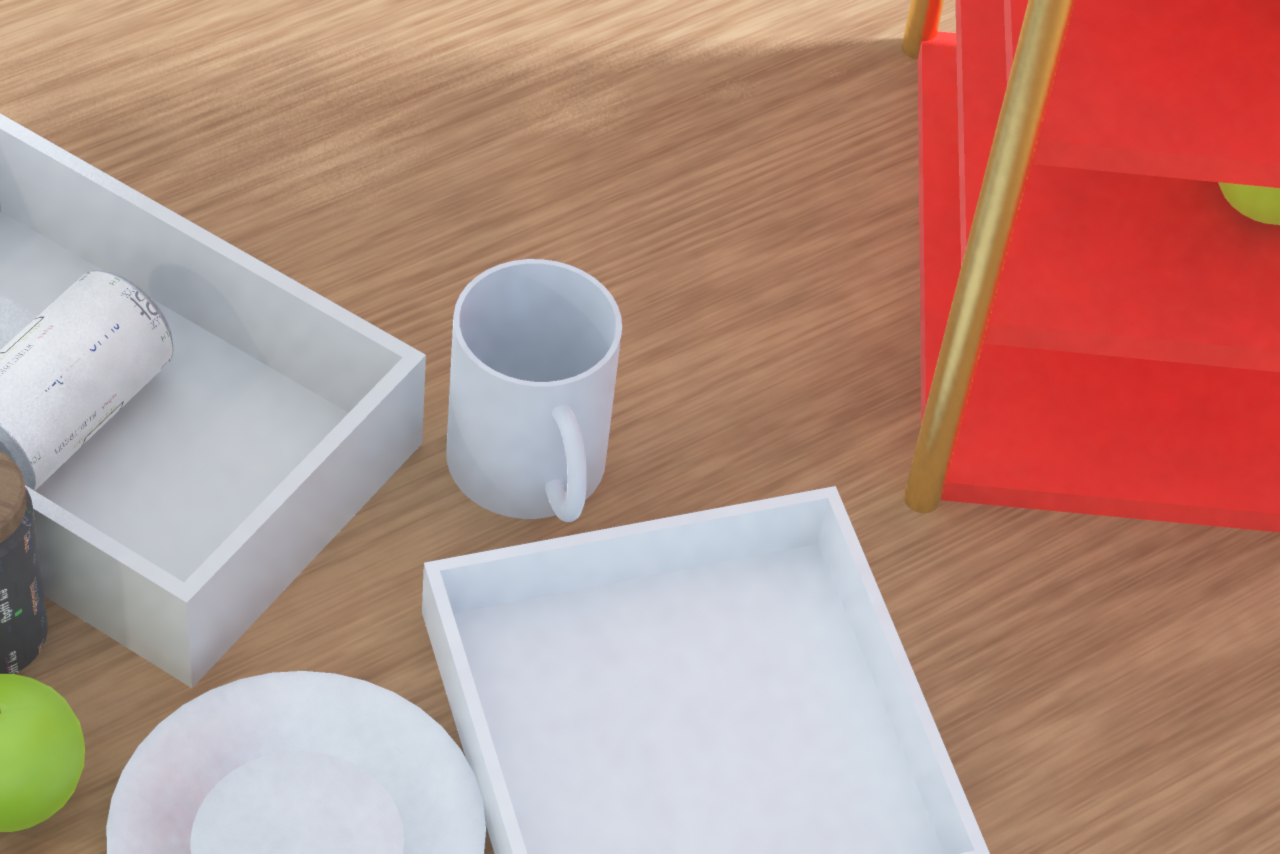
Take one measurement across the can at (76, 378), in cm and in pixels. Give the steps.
True size ≈ 6.5 cm
Edges: (26, 326), (112, 416)
Apparent size = √((112 - 26)² + (416 - 326)²) = 124 px
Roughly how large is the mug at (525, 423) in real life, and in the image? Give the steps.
True size ≈ 14.0 cm
Edges: (514, 517), (545, 260)
Apparent size = √((545 - 514)² + (517 - 260)²) = 259 px
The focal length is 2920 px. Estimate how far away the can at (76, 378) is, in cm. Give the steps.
Depth = focal length × true size / apparent size = 2920 × 6.5 / 124 = 153.1 cm
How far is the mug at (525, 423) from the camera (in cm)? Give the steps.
Depth = focal length × true size / apparent size = 2920 × 14.0 / 259 = 157.8 cm
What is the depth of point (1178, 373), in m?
1.657
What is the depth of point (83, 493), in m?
1.554
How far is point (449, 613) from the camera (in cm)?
147.6
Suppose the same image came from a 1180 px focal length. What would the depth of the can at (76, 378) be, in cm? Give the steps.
Depth = focal length × true size / apparent size = 1180 × 6.5 / 124 = 61.9 cm
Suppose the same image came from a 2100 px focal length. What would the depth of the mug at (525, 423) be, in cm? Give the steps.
Depth = focal length × true size / apparent size = 2100 × 14.0 / 259 = 113.5 cm
